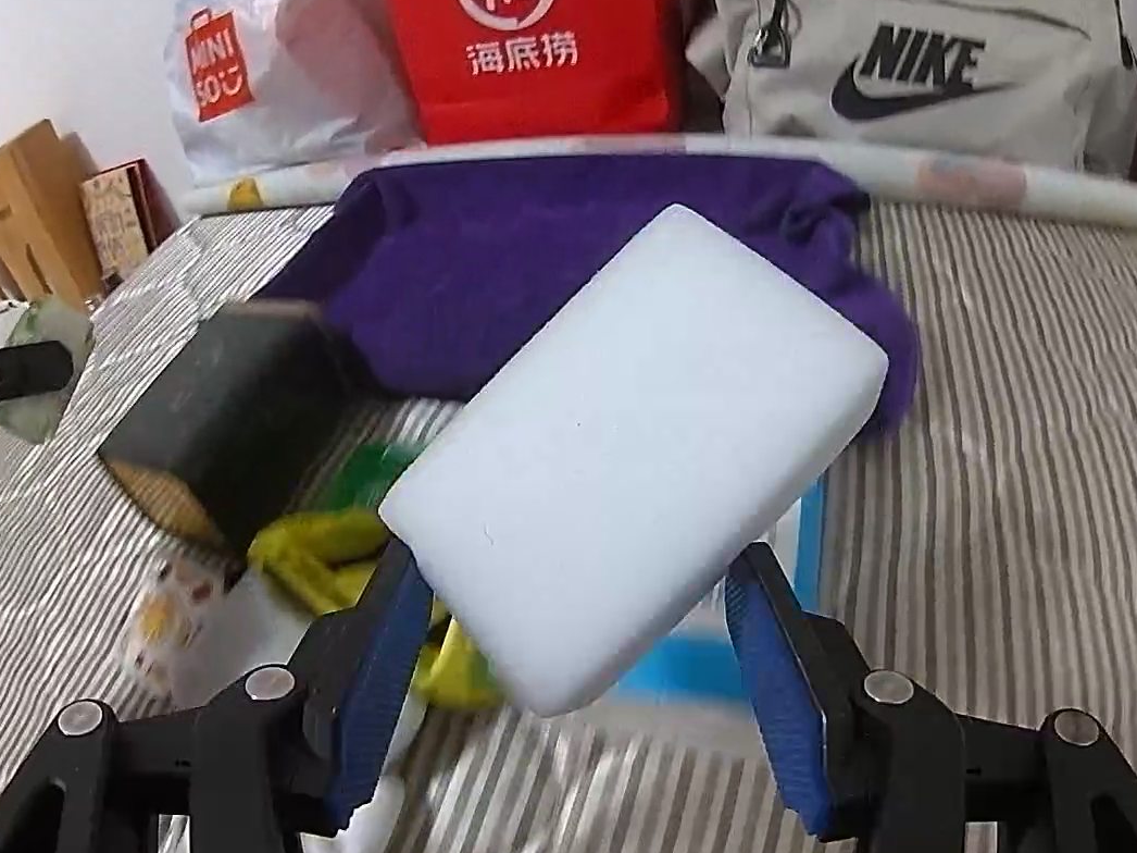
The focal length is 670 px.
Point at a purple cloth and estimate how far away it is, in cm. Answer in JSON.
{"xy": [436, 270], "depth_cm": 43.1}
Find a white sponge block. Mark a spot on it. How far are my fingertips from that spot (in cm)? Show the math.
Where the fingertips would meet: at (585, 569), depth ≈ 12.9 cm
White sponge block: at (689, 393), depth ≈ 10.6 cm
Ahead = object depth − fingertip depth = 10.6 − 12.9 = -2.3 cm
Right of the fingertips ≈ 1.6 cm
Down from the fingertips ≈ -3.5 cm
Distance = √(ahead² + right² + down²) = √((-2.3)² + 1.6² + (-3.5)²) = 4.5 cm
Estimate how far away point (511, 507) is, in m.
0.107
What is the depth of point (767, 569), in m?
0.097
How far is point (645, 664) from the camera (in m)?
0.166
